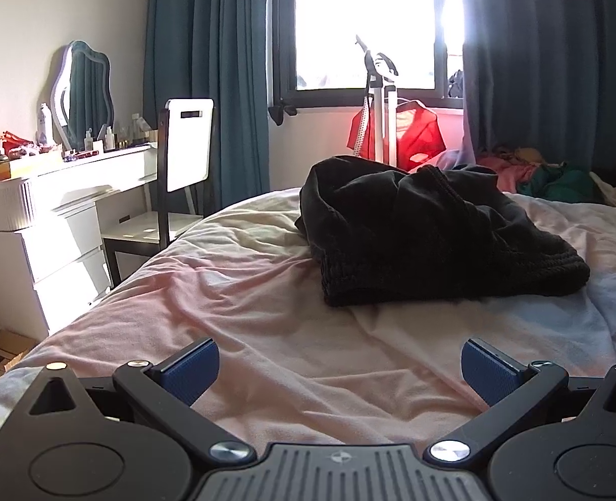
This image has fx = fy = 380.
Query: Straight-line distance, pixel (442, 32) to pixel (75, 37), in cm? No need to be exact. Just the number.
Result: 184
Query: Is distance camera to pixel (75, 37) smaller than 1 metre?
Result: No
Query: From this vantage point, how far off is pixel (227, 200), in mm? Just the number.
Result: 1994
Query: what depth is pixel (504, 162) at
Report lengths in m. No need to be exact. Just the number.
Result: 1.44
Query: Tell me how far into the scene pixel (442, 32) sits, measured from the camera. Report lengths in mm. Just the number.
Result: 1642
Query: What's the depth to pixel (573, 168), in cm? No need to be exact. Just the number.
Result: 119
